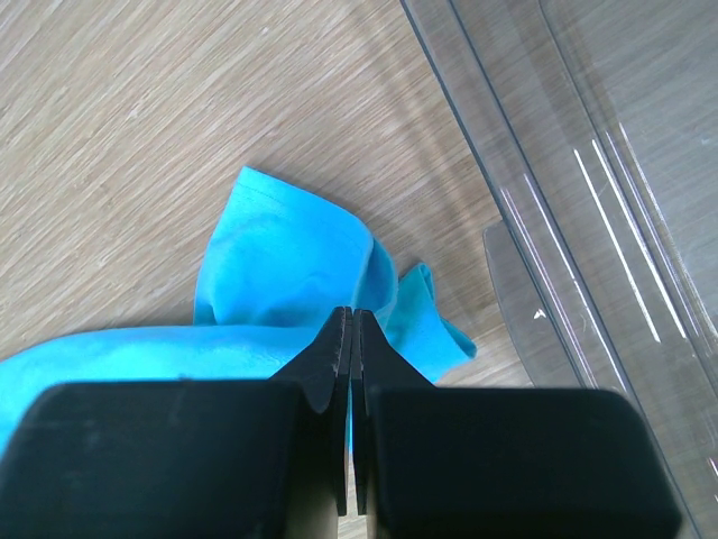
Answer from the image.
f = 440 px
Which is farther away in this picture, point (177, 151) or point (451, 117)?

It's point (177, 151).

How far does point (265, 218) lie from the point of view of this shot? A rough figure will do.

Looks like 0.25 metres.

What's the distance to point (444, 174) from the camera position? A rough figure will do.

That's 0.23 metres.

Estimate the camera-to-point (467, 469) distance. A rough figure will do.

Approximately 0.03 metres.

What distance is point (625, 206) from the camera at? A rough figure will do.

Roughly 0.21 metres.

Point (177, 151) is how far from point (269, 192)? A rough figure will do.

The distance is about 0.07 metres.

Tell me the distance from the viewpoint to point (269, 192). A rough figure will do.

I'd say 0.25 metres.

